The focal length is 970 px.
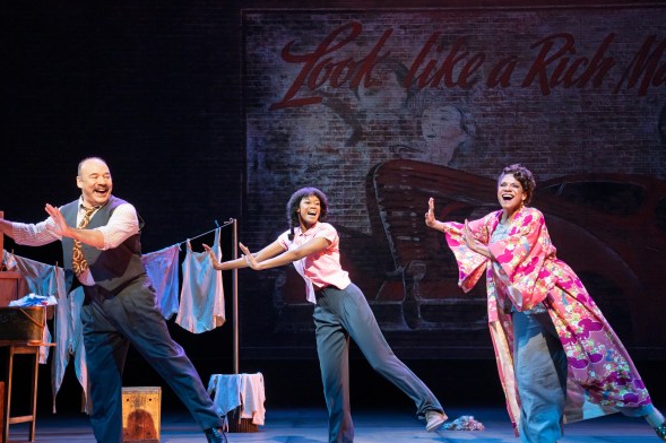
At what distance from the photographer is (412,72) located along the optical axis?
1060cm

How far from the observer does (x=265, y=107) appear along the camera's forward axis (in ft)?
34.9

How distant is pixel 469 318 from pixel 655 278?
199 cm

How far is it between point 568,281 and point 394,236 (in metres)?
5.65

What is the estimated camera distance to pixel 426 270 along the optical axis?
10381 mm

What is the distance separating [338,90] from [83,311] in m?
6.31

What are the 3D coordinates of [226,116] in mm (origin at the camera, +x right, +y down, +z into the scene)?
(-1173, -1154, 10663)

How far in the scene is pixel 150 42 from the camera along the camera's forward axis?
10.7 m

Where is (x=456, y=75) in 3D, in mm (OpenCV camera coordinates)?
(1340, -1593, 10580)

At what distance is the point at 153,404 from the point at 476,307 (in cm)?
466

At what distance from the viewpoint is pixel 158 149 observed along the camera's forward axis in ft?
34.9

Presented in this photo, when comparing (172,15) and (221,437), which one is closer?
(221,437)

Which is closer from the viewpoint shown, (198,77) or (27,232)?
(27,232)

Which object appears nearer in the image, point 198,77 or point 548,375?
point 548,375

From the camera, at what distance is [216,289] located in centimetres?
891

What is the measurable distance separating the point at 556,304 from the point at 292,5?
674 centimetres

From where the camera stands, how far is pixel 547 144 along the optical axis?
10.5 metres

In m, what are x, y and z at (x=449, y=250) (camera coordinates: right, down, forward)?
(1.24, 0.31, 10.35)

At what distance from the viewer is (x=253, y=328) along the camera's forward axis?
10.5 meters

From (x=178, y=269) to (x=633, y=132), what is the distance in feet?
16.6

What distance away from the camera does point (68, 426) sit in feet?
27.2
